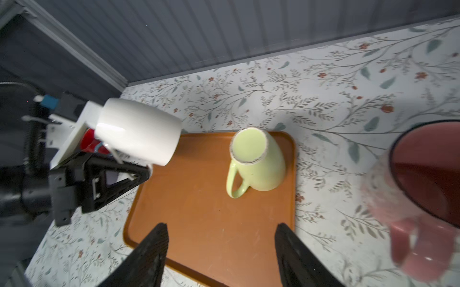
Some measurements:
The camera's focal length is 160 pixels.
To slide the pink mug at pixel (396, 197) toward the yellow-green mug at pixel (257, 159), which way do I push it, right or left, from the camera's view? left
First claim: the yellow-green mug at pixel (257, 159) is closer to the camera than the pink mug at pixel (396, 197). Second claim: the pink mug at pixel (396, 197) is closer to the camera than the yellow-green mug at pixel (257, 159). Which should be accepted, the second claim or the first claim? the second claim
Would a camera move just long enough to touch the yellow-green mug at pixel (257, 159) be too short to touch the pink mug at pixel (396, 197)? no
To push the yellow-green mug at pixel (257, 159) toward the pink mug at pixel (396, 197), should I put my hand on the right or left side of the yellow-green mug at pixel (257, 159), as seen from the camera? left
